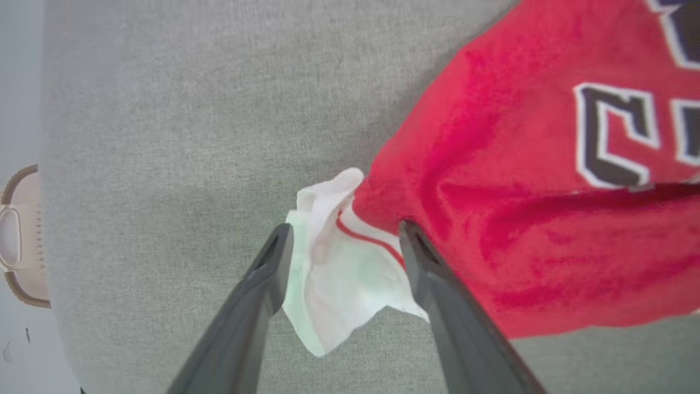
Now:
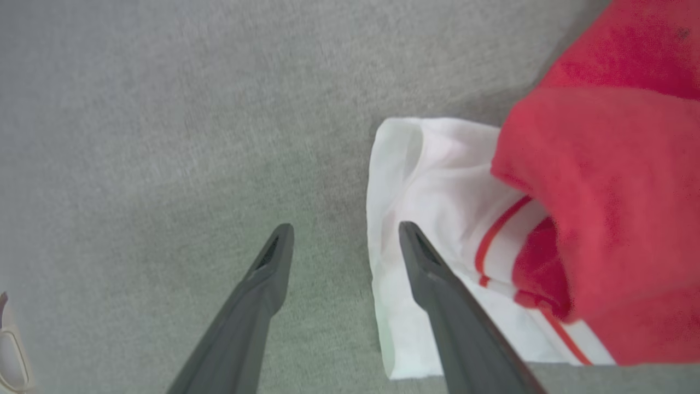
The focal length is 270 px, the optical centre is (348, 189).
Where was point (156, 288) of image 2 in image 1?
[185, 104]
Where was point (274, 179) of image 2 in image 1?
[313, 21]
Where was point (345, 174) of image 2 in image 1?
[377, 24]
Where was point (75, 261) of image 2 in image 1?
[118, 76]
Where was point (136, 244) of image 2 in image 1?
[178, 65]
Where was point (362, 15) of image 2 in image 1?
out of view
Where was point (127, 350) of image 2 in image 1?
[144, 158]
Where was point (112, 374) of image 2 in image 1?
[123, 181]
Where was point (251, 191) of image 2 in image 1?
[290, 28]
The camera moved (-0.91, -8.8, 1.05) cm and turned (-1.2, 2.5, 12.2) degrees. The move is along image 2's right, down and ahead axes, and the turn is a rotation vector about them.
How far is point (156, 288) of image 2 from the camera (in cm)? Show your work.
In image 1: (185, 104)
Lens distortion: small
Without the rotation = (185, 104) rotated by (1.2, -2.5, -12.2) degrees = (152, 134)
Shift in y = 134 − 288 = -154 px
Pixels from centre = 134 − 189 = -55 px
Depth = (focal length × move down − pixels from centre × move ahead) / shift = (270 × (-8.8) − (-55) × 1.05) / (-154) = (-2376 − (-57.75)) / (-154) = -2318.25 / (-154) = 15.1 cm
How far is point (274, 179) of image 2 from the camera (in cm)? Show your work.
In image 1: (313, 21)
Lens distortion: small
Without the rotation = (313, 21) rotated by (1.2, -2.5, -12.2) degrees = (264, 24)
Shift in y = 24 − 179 = -155 px
Pixels from centre = 24 − 189 = -165 px
Depth = (focal length × move down − pixels from centre × move ahead) / shift = (270 × (-8.8) − (-165) × 1.05) / (-155) = (-2376 − (-173.25)) / (-155) = -2202.75 / (-155) = 14.2 cm
